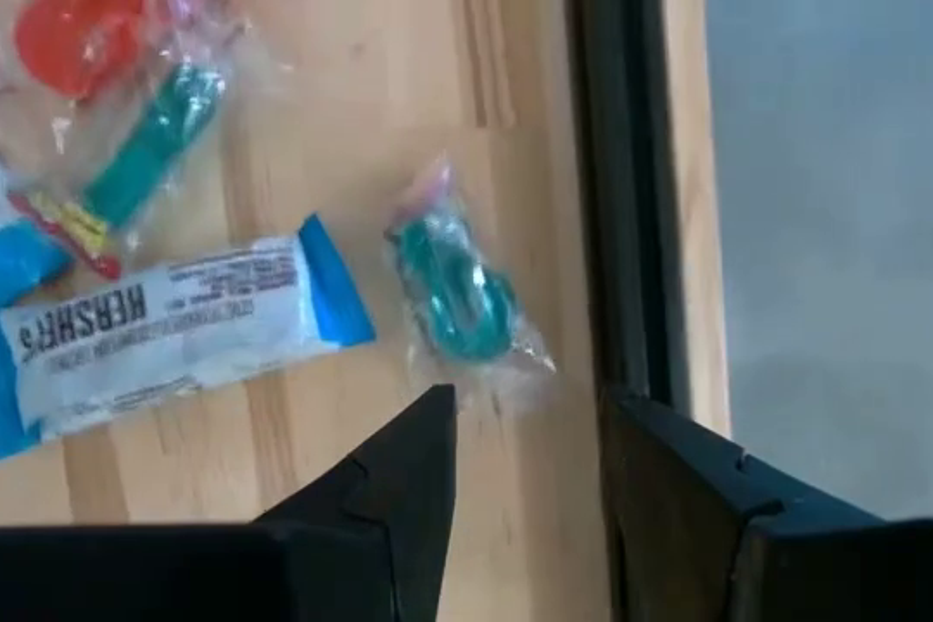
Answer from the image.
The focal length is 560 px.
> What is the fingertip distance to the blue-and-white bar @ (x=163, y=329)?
about 0.084 m
